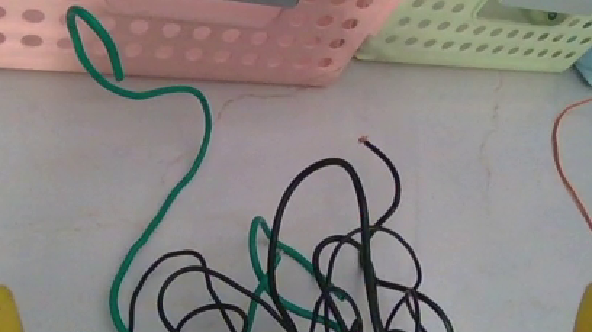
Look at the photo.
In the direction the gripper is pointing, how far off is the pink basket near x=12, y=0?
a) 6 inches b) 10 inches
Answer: a) 6 inches
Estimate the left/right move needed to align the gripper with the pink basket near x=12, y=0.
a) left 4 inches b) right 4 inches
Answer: a) left 4 inches
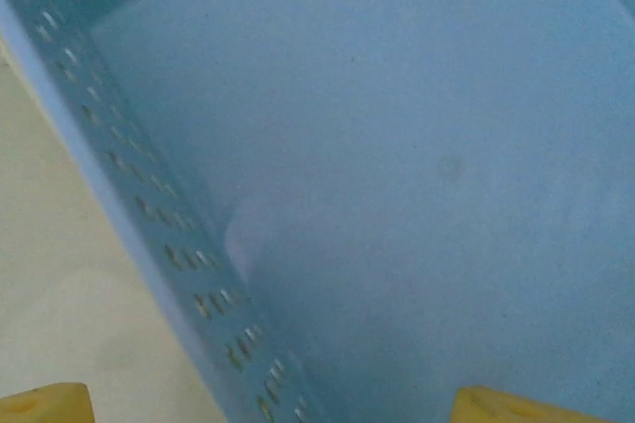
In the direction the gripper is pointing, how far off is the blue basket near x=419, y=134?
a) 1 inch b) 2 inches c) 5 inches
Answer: c) 5 inches
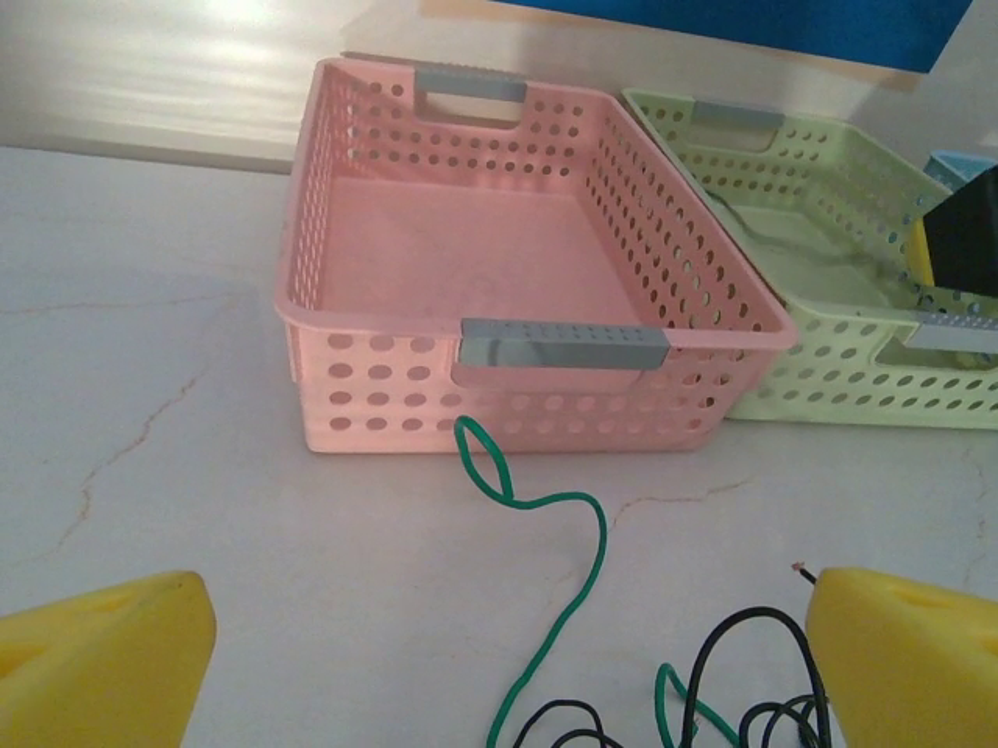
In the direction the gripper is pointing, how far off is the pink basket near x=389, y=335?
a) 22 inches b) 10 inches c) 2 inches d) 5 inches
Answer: d) 5 inches
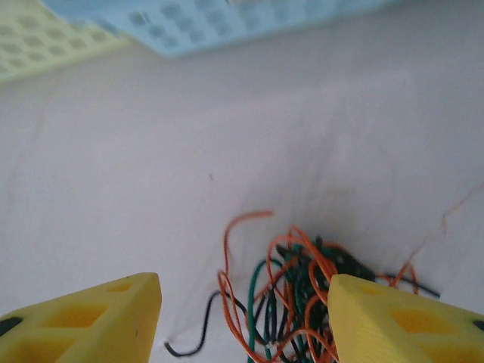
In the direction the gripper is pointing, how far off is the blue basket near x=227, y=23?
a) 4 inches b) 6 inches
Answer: a) 4 inches
